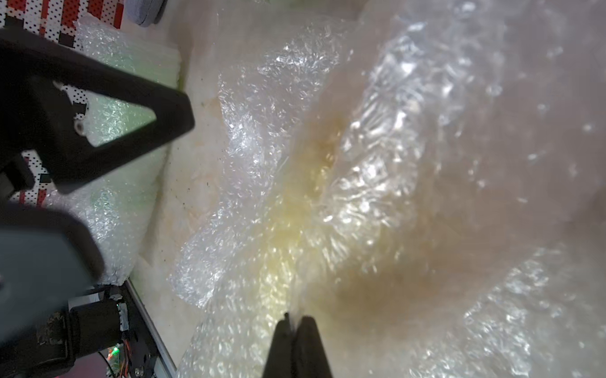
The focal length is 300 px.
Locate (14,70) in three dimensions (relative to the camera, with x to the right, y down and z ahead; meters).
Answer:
(-0.119, -0.046, 0.117)

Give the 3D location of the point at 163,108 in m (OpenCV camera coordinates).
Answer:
(-0.063, -0.034, 0.131)

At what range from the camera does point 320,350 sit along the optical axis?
81mm

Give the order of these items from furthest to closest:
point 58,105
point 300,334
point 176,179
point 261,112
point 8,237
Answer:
point 176,179
point 261,112
point 58,105
point 300,334
point 8,237

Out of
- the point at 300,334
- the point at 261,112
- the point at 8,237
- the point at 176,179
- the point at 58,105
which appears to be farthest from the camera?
the point at 176,179

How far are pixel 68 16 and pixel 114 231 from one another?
40.4cm

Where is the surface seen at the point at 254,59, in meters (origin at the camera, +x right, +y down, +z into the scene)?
(-0.046, -0.116, 0.279)

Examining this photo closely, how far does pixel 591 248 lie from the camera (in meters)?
0.135

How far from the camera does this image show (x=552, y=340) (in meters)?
0.143

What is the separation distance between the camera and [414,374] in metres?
0.174

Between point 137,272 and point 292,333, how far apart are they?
423 millimetres

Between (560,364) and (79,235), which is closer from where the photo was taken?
(79,235)

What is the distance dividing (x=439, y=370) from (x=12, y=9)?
704 millimetres

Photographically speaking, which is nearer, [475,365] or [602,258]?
[602,258]

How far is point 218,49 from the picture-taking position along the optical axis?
1.047ft

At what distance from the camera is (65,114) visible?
0.133m

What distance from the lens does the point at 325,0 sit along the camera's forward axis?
229 millimetres

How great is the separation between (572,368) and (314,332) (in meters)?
0.130

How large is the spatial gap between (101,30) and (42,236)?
12.50 inches

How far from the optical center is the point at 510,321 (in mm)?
152

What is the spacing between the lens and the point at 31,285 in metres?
0.069

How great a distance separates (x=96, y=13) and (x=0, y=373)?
534 mm

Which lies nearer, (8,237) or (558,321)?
(8,237)
